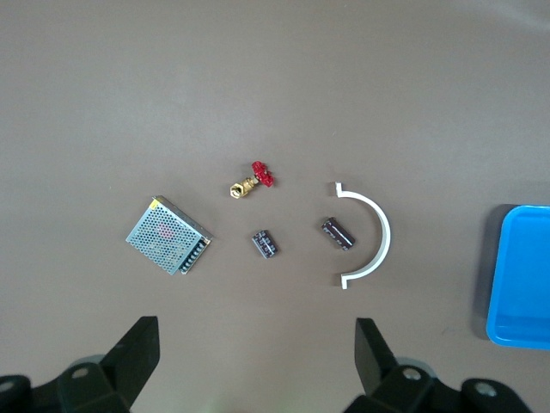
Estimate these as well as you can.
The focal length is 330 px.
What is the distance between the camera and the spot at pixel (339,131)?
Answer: 23.7 inches
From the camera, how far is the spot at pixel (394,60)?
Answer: 22.9 inches
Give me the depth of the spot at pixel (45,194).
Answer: 25.5 inches
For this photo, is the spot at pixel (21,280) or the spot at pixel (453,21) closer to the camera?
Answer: the spot at pixel (453,21)
